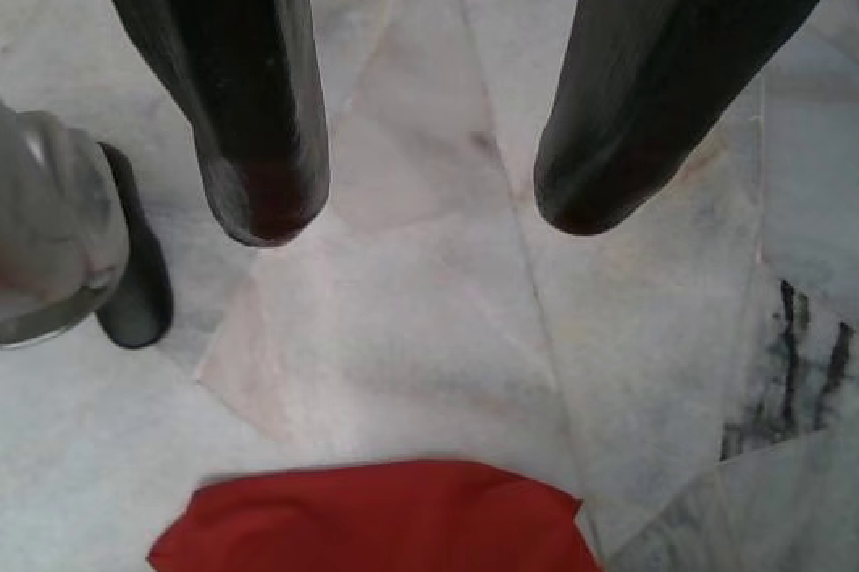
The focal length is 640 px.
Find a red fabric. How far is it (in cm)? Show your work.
Position in the image: (415, 527)
Edges: (170, 528), (575, 528)
Apparent size = 575 - 170 = 405 px
Actual size ~ 33.9 cm
Distance = focal length * actual size / apparent size = 640 * 33.9 / 405 = 53.6 cm
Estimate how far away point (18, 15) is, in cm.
60.8
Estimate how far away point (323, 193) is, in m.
0.097
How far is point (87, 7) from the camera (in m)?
0.618
